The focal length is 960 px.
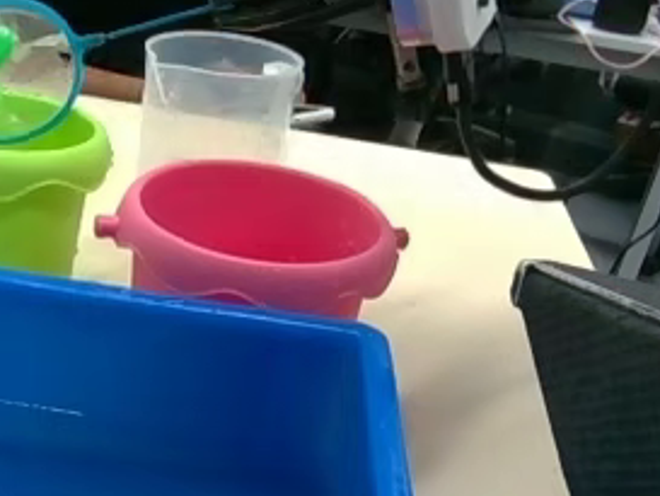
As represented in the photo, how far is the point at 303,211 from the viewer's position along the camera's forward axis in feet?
1.24

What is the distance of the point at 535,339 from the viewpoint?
10.2 cm

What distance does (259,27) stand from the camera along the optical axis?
1.402ft

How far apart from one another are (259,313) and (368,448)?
71 millimetres

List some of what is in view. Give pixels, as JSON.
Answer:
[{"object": "clear cup", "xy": [223, 95]}]

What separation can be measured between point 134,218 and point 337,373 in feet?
0.33

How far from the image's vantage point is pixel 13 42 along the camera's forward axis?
398 mm

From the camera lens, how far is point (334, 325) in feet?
1.06

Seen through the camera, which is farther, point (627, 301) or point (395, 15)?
point (395, 15)

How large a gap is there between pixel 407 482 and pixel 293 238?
0.506 ft

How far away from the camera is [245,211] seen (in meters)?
0.39

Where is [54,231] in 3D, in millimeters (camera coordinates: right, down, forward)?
(-119, -7, 398)

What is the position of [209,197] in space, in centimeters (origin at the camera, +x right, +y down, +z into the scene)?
(-5.1, -2.1, 39.1)

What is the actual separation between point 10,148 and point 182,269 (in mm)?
111

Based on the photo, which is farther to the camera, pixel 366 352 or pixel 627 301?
pixel 366 352

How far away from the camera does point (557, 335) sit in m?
0.10

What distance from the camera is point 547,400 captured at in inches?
3.94

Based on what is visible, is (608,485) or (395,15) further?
(395,15)
